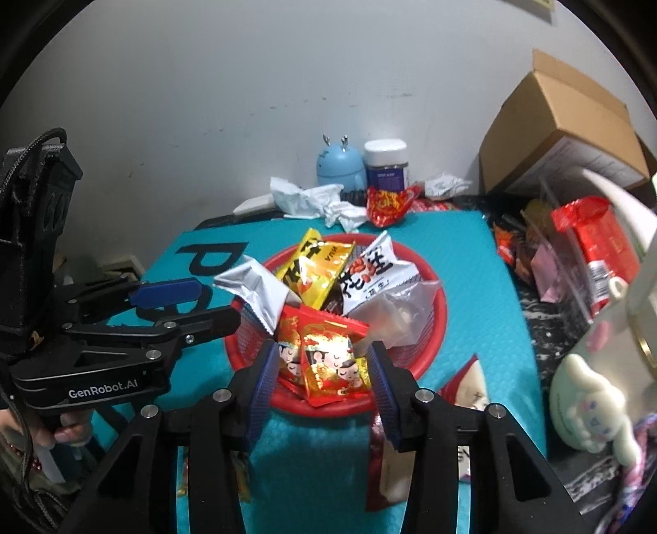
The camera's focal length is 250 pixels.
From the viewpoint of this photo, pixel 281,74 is 0.324 meters away.
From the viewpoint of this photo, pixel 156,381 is 0.082 meters away.
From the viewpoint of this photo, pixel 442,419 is 0.062 meters away.
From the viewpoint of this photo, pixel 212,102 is 0.370 meters away.
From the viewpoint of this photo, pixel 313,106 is 0.363 meters away.
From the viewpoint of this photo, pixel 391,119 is 0.354 meters away.
